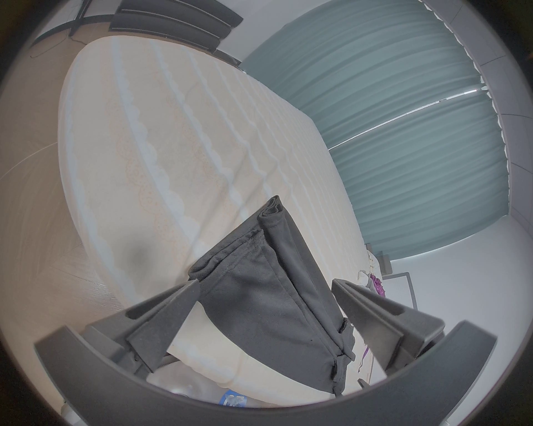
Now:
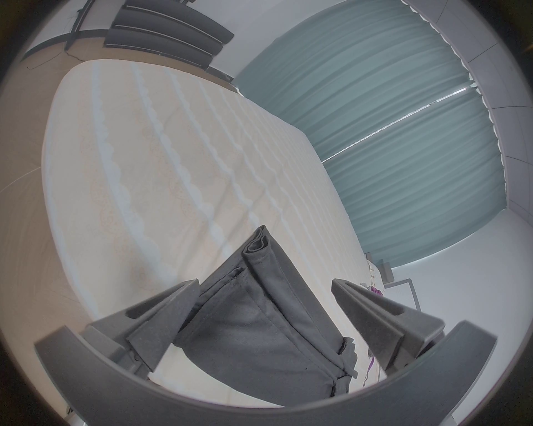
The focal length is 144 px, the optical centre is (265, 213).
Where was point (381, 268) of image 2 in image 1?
[381, 259]
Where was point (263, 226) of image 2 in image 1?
[277, 196]
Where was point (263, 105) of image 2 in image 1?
[270, 90]
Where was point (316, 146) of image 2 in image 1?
[323, 133]
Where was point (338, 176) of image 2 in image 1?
[343, 165]
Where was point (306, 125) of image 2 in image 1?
[313, 112]
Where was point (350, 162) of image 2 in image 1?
[356, 152]
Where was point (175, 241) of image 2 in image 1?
[198, 198]
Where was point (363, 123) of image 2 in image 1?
[371, 113]
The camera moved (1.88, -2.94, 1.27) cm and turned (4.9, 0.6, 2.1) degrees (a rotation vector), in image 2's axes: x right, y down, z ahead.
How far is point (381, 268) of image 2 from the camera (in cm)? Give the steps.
In image 1: (381, 259)
Lens distortion: too large to triangulate
Depth by eye ≈ 150.3 cm
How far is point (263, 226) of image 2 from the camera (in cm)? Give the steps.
In image 1: (277, 196)
Lens distortion: small
Without the rotation = (277, 196) rotated by (-4.9, -0.6, -2.1) degrees = (275, 208)
Shift in y = 208 − 226 = -18 px
Pixels from centre = 208 − 213 = -5 px
Depth = (focal length × move down − pixels from centre × move ahead) ÷ shift = (144 × (-2.94) − (-5) × 1.27) ÷ (-18) = (-423.36 − (-6.35)) ÷ (-18) = -417.01 ÷ (-18) = 23.2 cm
